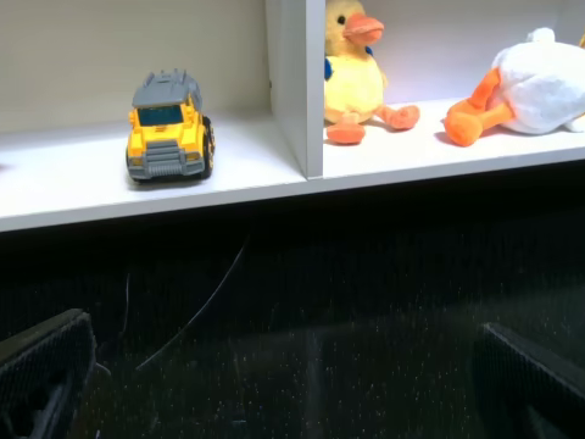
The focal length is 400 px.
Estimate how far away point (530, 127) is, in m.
0.330
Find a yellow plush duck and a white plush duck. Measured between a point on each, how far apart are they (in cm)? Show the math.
Yellow plush duck: at (358, 67), depth: about 35.0 cm
White plush duck: at (544, 90), depth: about 31.3 cm
Offset in the image plane: about 14.3 cm
Depth offset = 35.0 - 31.3 = 3.7 cm
Total distance = sqrt(offset in the image plane^2 + depth offset^2) = sqrt(14.3^2 + 3.7^2) = 14.8 cm
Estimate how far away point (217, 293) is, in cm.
33.8
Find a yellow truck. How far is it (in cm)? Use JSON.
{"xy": [170, 126], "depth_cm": 29.9}
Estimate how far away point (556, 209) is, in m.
0.404
